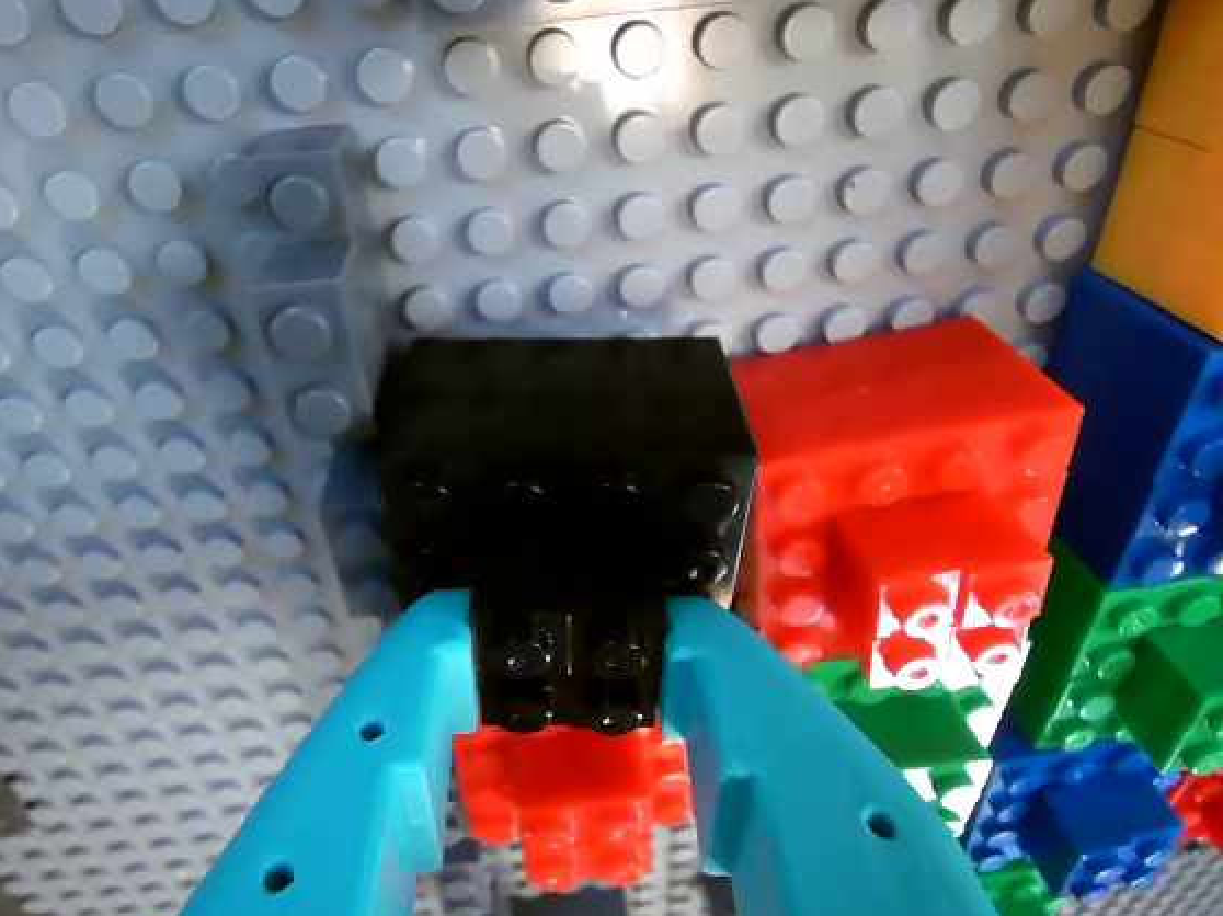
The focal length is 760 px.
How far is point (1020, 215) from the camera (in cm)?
8.0
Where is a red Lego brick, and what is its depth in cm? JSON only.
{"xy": [919, 439], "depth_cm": 7.1}
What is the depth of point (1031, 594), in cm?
6.6
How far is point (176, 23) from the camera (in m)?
0.064
